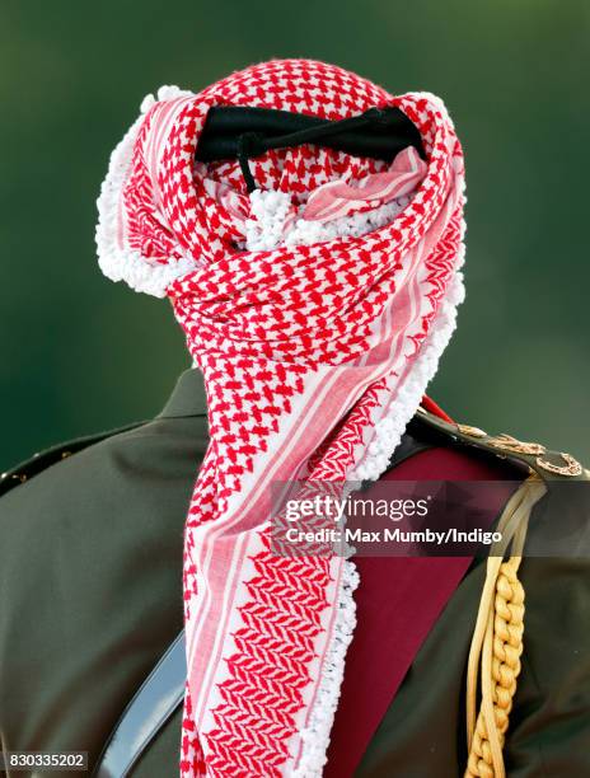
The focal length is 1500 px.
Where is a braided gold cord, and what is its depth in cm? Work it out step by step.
Location: (501, 669)
Opposite edges: (486, 776), (516, 557)
Size in the image = √((516 − 486)² + (776 − 557)²) = 221 px
Actual size ≈ 16.2 cm
Distance from the camera = focal length × actual size ÷ size in the image = 1500 × 16.2 ÷ 221 = 110.0 cm
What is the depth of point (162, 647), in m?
1.17
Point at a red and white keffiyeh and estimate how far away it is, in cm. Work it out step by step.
Location: (285, 375)
Opposite edges: (260, 772), (300, 60)
Size in the image = √((300 − 260)² + (772 − 60)²) = 713 px
Actual size ≈ 53.5 cm
Distance from the camera = focal length × actual size ÷ size in the image = 1500 × 53.5 ÷ 713 = 112.6 cm
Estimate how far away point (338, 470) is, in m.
1.12
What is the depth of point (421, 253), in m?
1.15
